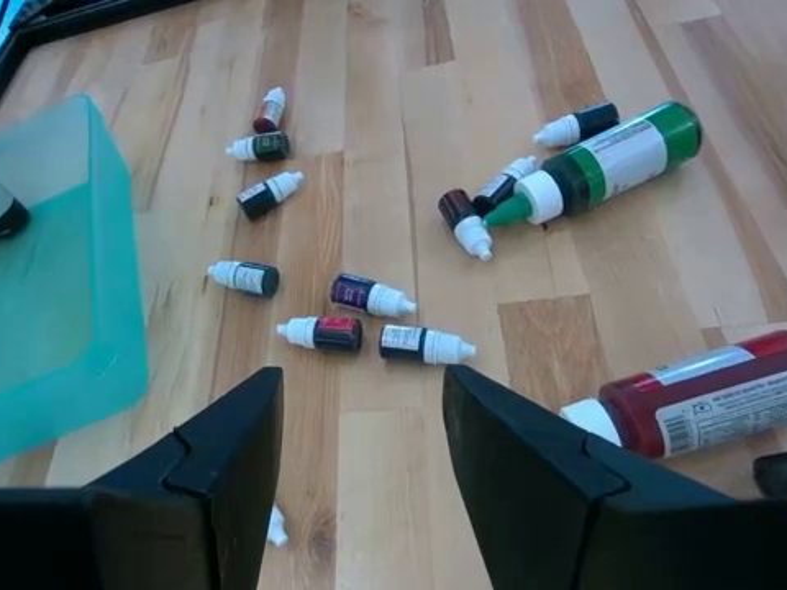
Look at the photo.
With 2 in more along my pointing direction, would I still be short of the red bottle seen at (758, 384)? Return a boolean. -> true
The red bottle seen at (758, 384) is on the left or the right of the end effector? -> right
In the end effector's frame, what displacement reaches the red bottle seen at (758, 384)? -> right 6.3 in, down 1.8 in, forward 3.3 in
